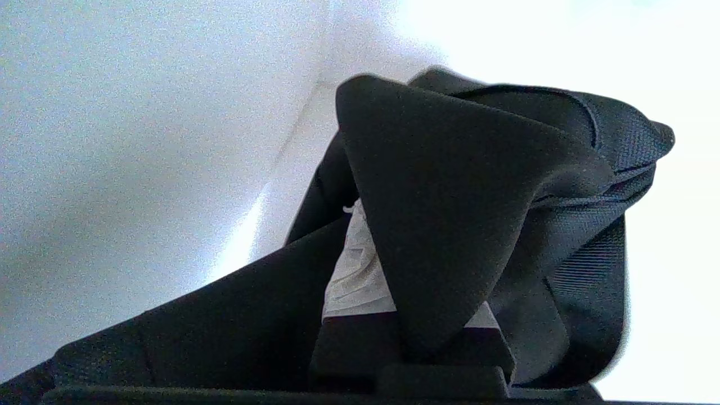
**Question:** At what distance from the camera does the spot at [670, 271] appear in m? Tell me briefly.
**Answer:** Around 0.479 metres.

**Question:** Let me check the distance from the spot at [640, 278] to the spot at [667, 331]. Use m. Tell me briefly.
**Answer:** Roughly 0.065 metres in a straight line.

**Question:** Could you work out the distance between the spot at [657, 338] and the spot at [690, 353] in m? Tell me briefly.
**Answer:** 0.039 metres

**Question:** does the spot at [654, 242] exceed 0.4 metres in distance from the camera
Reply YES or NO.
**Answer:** YES

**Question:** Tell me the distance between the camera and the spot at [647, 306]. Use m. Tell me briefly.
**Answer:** The camera is 0.442 metres from the spot at [647, 306].

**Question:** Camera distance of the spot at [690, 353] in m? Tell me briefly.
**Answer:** About 0.420 metres.

